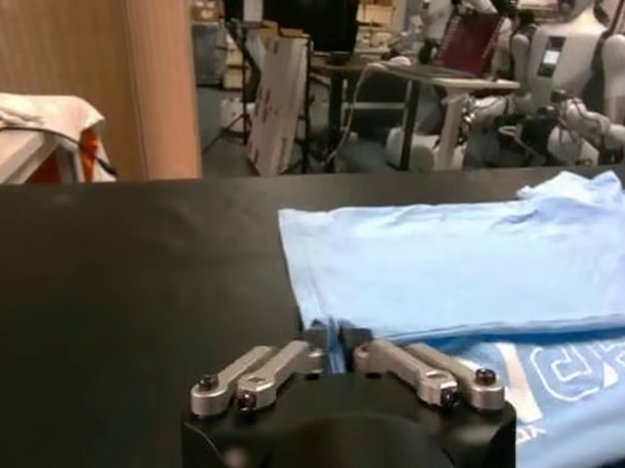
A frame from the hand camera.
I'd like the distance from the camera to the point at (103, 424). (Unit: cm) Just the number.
22.0

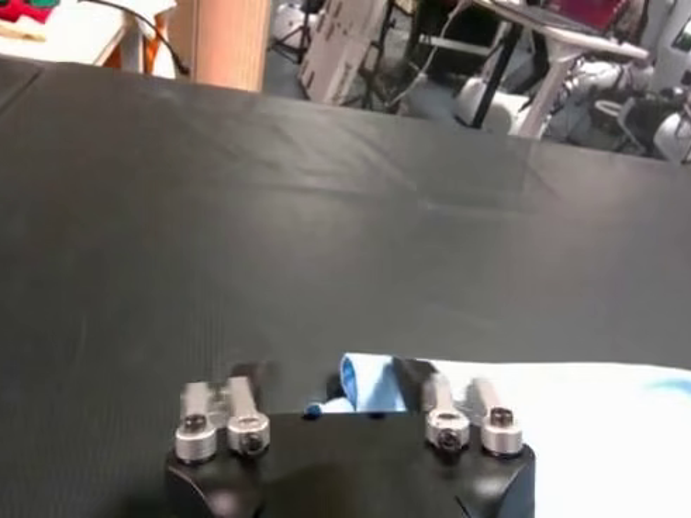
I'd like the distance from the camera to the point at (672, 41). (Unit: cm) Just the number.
177.4

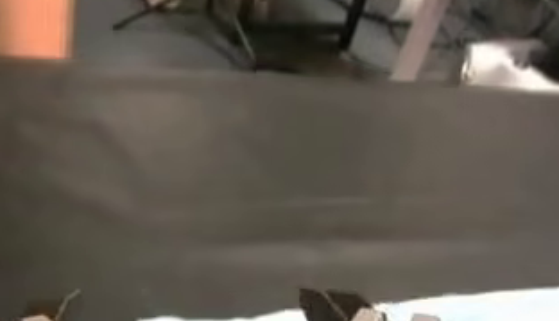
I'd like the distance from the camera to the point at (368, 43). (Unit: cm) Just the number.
272.8

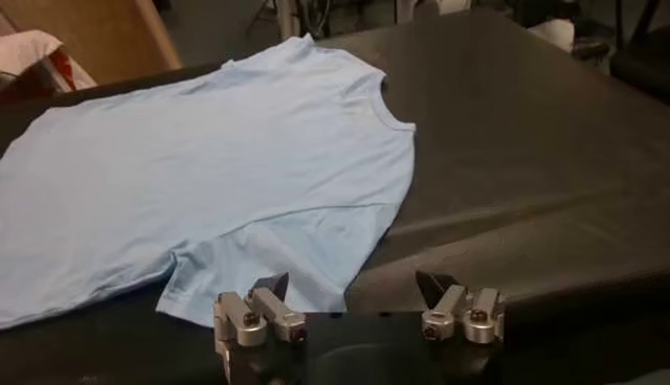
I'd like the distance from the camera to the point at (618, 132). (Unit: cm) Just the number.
32.9

